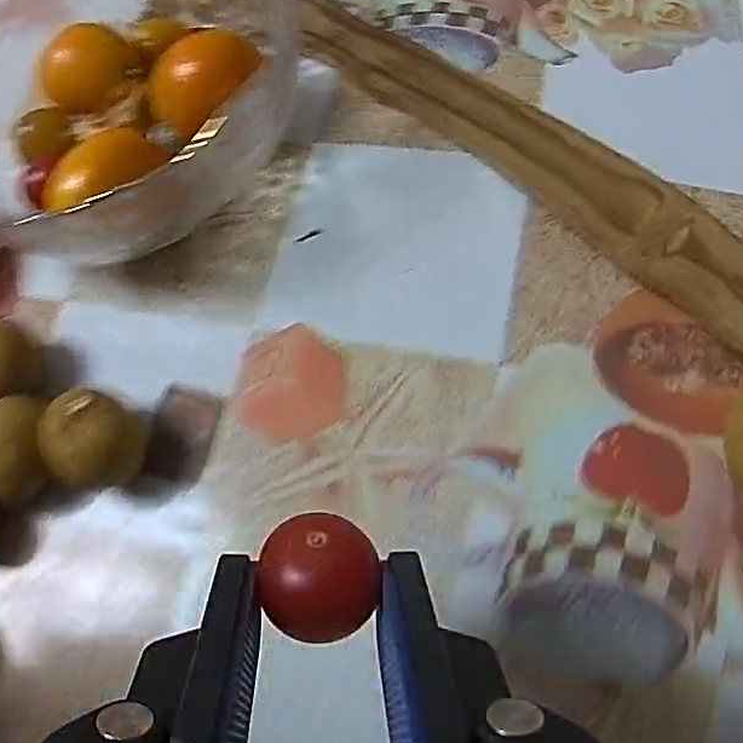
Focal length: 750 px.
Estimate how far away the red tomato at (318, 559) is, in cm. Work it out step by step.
Actual size: about 2.0 cm
Edge pixels: (318, 512), (318, 641)
Size in the image = 641 - 512 = 129 px
Depth = focal length * actual size / size in the image = 750 * 2.0 / 129 = 11.6 cm
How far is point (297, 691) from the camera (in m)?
0.17
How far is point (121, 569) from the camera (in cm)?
18.7
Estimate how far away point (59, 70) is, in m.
0.22
